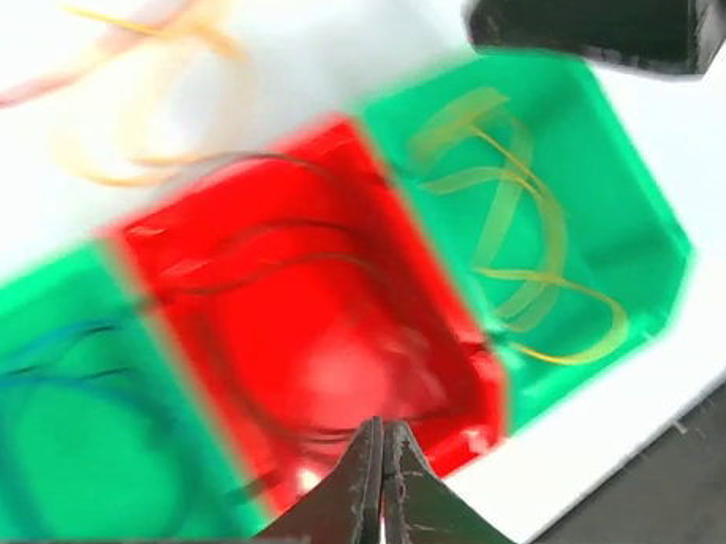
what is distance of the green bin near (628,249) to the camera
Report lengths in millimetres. approx. 345 mm
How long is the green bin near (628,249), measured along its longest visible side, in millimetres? approx. 174 mm
